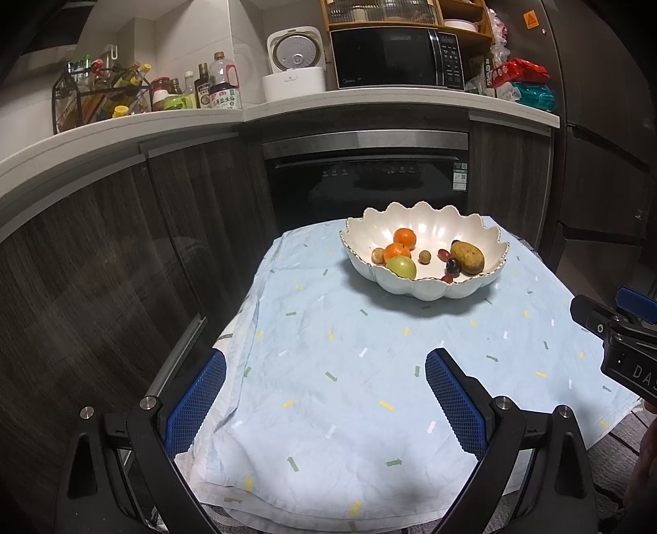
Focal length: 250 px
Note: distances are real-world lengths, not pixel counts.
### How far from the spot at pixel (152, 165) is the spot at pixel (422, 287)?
44.2 centimeters

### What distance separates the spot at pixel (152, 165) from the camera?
30.5 centimeters

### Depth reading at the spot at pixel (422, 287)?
29.0 centimeters

